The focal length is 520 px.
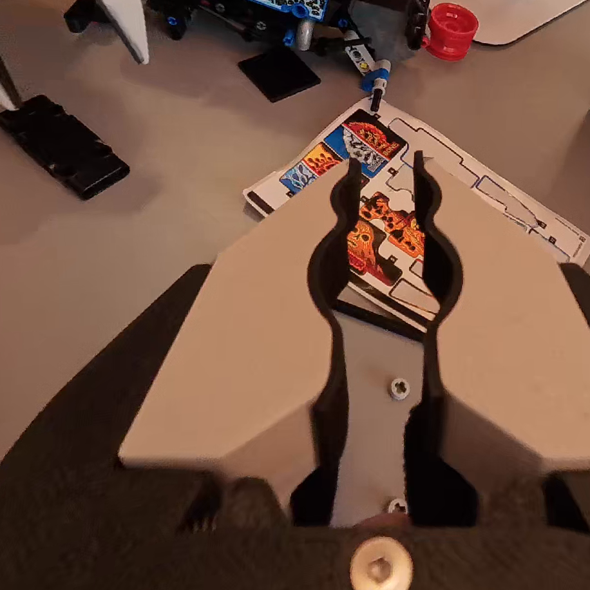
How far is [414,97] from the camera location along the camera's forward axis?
0.278 m

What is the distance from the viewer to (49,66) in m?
0.266

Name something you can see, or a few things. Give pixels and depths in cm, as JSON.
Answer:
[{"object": "sticker sheet", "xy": [393, 219], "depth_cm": 24.1}, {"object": "black tile", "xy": [278, 76], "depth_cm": 27.4}]

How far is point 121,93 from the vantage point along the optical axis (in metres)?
0.263

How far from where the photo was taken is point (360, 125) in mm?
261

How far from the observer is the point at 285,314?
8.6cm
